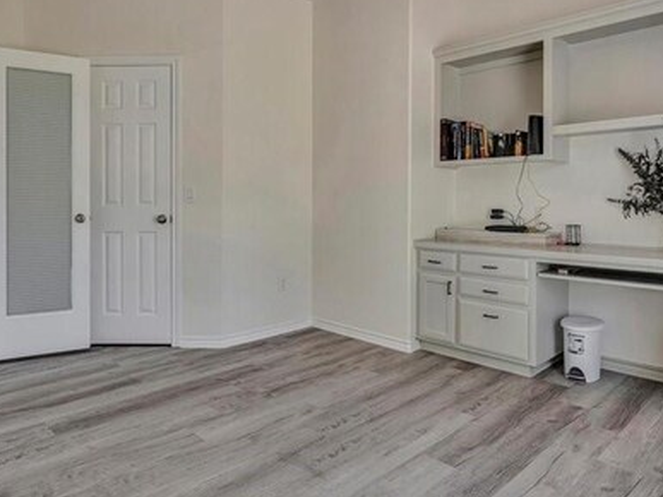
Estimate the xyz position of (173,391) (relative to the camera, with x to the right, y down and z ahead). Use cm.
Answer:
(-89, 79, 295)

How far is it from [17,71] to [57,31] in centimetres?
49

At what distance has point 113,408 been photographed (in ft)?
8.90

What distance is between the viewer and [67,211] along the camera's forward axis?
11.5 ft

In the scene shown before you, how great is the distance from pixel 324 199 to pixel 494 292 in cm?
157

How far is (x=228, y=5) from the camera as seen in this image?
3561mm

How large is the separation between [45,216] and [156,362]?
1.26 m

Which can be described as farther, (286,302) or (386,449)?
(286,302)

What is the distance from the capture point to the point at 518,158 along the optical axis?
3277 mm

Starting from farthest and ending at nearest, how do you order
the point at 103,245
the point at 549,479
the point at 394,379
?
the point at 103,245 → the point at 394,379 → the point at 549,479

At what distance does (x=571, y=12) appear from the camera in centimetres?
319

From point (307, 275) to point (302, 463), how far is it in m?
2.22

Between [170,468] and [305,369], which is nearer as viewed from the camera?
[170,468]

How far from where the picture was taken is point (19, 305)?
3.42 meters

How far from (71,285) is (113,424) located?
141cm

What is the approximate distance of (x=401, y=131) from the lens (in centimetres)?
357

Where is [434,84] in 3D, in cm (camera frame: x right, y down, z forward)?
(75, -121, 365)

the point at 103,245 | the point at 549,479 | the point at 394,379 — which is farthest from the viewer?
the point at 103,245

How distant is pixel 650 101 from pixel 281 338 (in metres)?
2.93

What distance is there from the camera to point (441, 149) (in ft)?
12.0

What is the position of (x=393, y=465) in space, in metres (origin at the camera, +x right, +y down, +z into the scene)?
(0.25, 0.88, 2.21)

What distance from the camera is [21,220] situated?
3.37 meters

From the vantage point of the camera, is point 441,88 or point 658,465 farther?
point 441,88
